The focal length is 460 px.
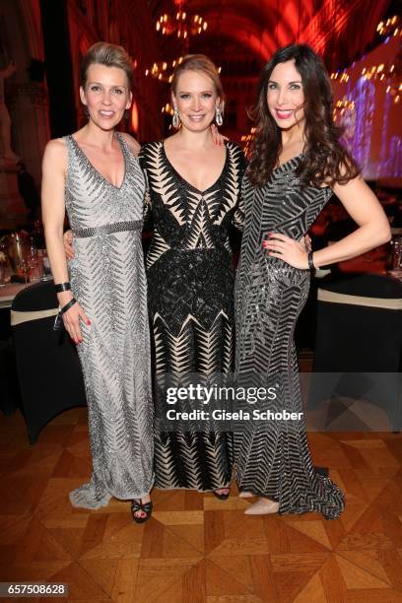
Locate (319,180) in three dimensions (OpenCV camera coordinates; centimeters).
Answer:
(43, -44, 165)

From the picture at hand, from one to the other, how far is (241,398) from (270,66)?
4.44 feet

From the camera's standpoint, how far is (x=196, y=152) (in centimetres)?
195

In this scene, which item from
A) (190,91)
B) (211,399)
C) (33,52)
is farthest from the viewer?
(33,52)

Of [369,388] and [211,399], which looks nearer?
[211,399]

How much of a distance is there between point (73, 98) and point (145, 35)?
9034mm

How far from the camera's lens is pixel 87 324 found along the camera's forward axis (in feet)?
6.24

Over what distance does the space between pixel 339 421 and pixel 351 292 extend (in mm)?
894

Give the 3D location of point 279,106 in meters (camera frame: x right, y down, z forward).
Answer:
(0.29, -0.71, 1.67)

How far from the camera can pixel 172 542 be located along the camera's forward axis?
2.05 metres

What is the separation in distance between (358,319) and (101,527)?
6.16 feet

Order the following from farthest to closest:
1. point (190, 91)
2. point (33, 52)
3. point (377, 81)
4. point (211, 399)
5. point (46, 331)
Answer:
point (377, 81) > point (33, 52) > point (46, 331) > point (211, 399) > point (190, 91)

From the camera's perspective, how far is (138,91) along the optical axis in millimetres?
12219

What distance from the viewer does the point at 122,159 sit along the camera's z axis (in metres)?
1.91

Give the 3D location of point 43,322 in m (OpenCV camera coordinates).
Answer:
(-0.91, 0.12, 2.63)

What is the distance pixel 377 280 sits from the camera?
2719 millimetres

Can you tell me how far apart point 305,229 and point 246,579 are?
142 centimetres

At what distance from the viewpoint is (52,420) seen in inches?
122

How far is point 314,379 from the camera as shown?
3.17m

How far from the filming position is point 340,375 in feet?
10.1

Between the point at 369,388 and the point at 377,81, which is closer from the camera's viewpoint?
the point at 369,388

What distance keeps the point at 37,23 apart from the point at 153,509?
20.8ft

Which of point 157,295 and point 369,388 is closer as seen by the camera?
point 157,295
